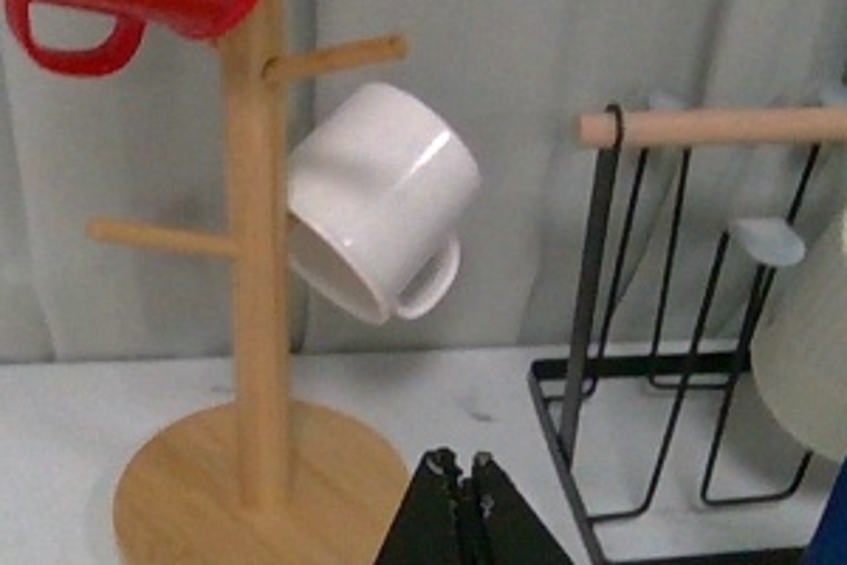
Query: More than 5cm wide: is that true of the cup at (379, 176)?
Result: yes
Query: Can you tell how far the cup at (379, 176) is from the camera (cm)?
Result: 41.2cm or so.
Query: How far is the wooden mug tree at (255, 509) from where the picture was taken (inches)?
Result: Depth: 18.3in.
